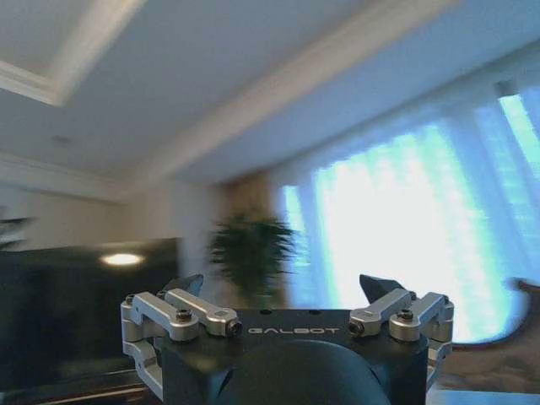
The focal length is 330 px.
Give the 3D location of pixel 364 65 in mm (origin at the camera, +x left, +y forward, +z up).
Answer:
(-539, 1821, 771)

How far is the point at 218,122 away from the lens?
2.452 metres

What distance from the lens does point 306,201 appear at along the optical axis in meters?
2.919

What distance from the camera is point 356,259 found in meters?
2.523

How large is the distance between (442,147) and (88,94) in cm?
235.7

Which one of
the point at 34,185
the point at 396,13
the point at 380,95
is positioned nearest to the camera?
the point at 396,13

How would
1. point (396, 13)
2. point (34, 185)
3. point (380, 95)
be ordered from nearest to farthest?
point (396, 13) → point (380, 95) → point (34, 185)

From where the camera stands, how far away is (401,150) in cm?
243.4

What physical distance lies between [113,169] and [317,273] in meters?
2.085

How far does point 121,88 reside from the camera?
6.744ft

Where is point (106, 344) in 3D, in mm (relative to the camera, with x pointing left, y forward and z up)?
(1081, 2212, -949)

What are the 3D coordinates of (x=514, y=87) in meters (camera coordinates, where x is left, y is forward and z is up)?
(-1.552, 2.053, 0.736)

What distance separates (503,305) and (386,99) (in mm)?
1435

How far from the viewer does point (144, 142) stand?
2.700 meters

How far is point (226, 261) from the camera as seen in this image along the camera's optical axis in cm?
223.9

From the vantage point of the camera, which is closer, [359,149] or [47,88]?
[47,88]

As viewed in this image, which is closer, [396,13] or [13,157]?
[396,13]

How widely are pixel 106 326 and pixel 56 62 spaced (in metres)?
1.697

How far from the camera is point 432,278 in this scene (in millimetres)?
2156

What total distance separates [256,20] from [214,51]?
0.988 ft

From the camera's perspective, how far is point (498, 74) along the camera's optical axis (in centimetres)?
211.2

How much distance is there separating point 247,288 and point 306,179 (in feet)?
3.916

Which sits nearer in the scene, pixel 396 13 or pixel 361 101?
pixel 396 13
